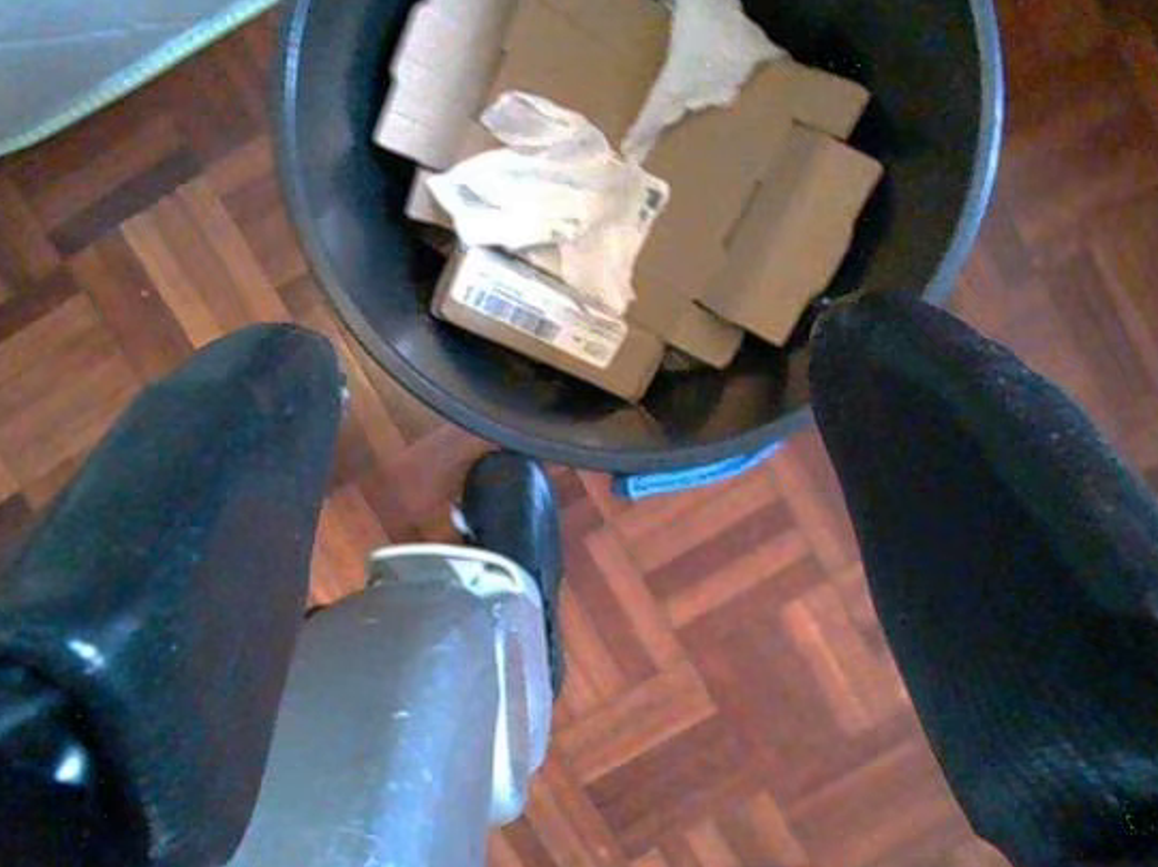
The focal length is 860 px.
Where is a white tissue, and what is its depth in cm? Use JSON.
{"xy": [557, 189], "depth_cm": 46.7}
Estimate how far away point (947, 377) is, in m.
0.074
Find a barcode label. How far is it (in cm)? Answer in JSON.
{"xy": [495, 285], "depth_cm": 47.3}
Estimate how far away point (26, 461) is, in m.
0.666
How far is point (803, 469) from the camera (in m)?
0.656
